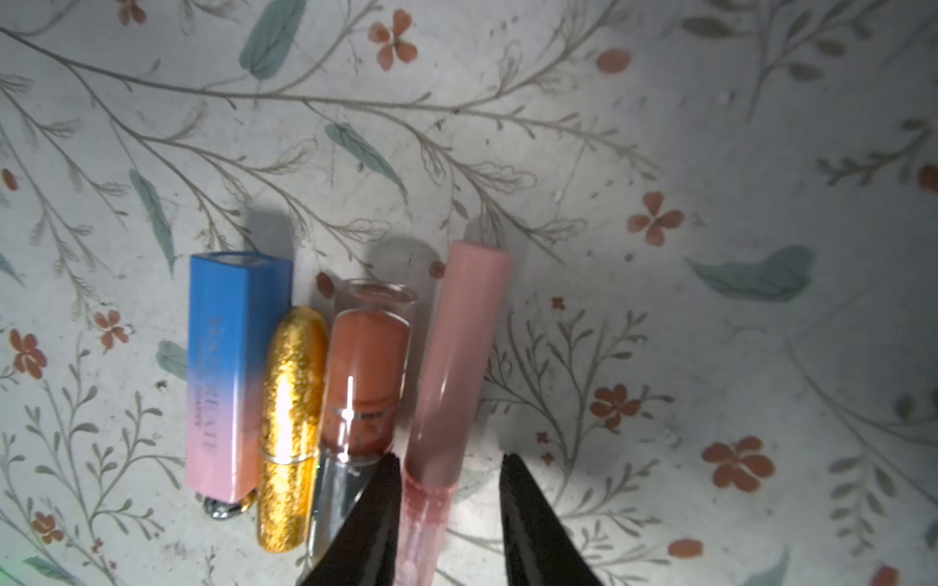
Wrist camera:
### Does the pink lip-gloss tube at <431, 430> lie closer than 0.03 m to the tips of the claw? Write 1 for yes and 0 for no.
1

